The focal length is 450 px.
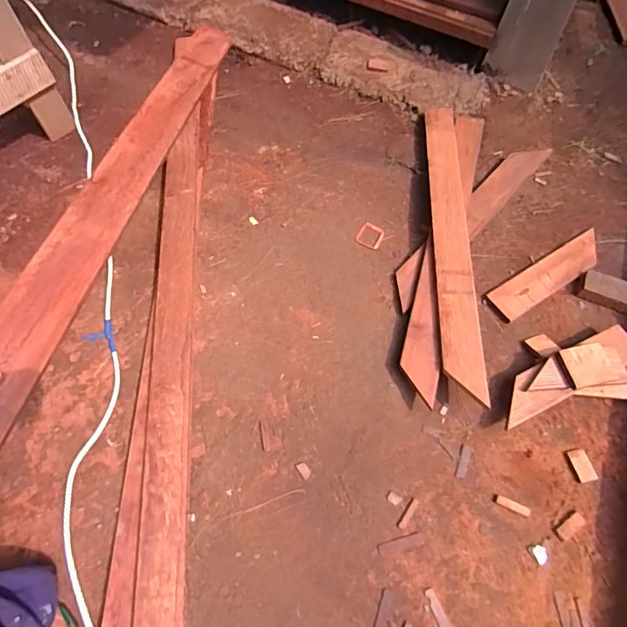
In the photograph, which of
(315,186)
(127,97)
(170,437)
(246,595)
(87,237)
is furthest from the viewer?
(127,97)

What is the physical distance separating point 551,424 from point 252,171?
103.5 cm

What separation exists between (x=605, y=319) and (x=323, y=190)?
0.81 m

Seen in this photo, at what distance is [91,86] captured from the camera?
4.875 ft

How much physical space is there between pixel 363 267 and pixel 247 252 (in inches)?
12.31

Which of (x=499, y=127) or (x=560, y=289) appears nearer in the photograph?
(x=560, y=289)

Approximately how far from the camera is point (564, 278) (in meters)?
1.15

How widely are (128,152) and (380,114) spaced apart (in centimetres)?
87.2

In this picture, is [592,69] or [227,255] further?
[592,69]

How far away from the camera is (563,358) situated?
3.222 feet

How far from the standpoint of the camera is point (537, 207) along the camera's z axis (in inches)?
49.62

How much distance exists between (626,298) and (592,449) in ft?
1.25

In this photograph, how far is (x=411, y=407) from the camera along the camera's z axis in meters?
1.00

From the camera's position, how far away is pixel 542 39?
1335mm

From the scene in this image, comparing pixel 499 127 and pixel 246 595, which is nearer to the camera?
pixel 246 595

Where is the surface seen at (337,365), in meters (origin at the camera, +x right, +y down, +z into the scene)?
(0.055, 0.120, 1.042)

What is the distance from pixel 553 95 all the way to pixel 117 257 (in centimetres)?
142.4

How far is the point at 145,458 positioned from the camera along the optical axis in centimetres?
90.1

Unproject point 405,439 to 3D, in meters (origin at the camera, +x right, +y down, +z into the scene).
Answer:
(0.196, 0.270, 0.965)

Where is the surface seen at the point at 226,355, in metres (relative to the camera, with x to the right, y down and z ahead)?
(-0.204, 0.099, 1.057)

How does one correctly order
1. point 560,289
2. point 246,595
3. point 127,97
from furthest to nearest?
point 127,97 > point 560,289 > point 246,595

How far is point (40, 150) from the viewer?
1.35m

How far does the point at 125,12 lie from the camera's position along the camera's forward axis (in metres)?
1.63
